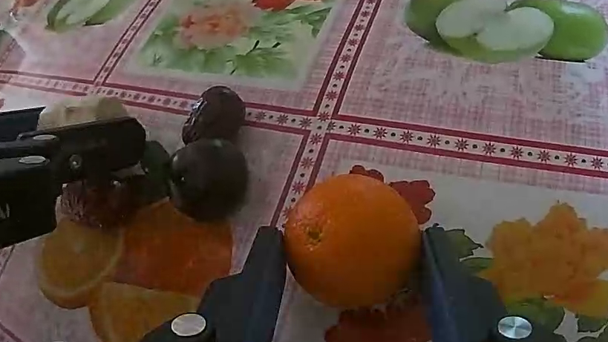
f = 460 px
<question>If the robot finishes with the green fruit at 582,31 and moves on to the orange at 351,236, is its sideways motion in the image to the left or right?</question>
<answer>left</answer>
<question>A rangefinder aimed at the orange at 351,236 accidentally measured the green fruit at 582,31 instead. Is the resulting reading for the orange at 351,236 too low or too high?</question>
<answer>too high</answer>
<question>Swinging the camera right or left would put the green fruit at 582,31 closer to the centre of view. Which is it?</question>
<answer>right</answer>
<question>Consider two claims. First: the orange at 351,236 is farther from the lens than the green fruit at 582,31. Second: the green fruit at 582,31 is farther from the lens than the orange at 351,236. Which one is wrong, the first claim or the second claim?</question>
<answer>the first claim</answer>
